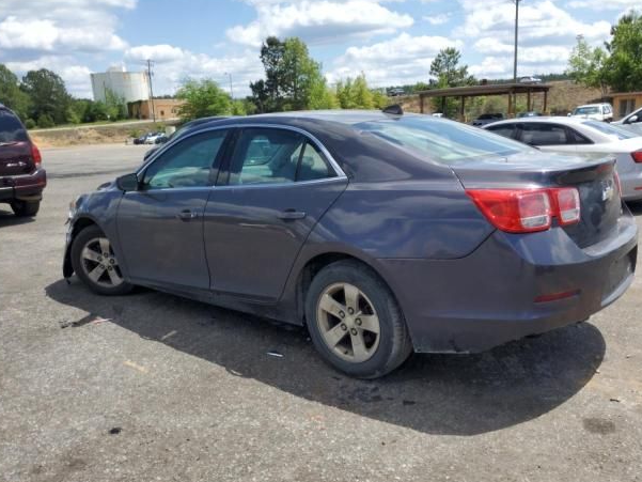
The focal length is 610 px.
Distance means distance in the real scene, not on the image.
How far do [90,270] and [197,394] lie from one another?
248 centimetres

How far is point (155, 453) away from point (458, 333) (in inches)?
64.3

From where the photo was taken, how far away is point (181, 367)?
396cm

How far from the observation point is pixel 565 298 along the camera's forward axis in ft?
10.2

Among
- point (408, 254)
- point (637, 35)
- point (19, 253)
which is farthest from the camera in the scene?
point (637, 35)

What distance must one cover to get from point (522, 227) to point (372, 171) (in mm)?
919

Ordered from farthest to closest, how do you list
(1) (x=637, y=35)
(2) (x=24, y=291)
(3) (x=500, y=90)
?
(1) (x=637, y=35) → (3) (x=500, y=90) → (2) (x=24, y=291)

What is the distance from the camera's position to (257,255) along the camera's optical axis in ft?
13.1

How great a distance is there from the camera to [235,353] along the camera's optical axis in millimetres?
4135

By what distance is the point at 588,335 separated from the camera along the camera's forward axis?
4.16 m

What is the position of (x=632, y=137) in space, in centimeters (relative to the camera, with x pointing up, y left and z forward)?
(149, -448, 875)

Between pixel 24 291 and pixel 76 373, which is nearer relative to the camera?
pixel 76 373

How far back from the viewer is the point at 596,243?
3350 millimetres

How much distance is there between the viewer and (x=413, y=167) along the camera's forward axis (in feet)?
11.1

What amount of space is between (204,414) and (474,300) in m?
1.56

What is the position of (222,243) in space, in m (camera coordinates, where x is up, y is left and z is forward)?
(-0.01, 0.67, 4.20)

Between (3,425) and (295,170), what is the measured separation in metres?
2.18

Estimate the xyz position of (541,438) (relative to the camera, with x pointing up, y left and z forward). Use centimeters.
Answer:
(-95, -106, 293)

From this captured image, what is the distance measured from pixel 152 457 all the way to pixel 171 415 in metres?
0.41

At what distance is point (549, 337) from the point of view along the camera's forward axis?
4130 millimetres

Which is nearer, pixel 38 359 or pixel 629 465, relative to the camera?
pixel 629 465

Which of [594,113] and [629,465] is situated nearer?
[629,465]

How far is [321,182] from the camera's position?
370 centimetres
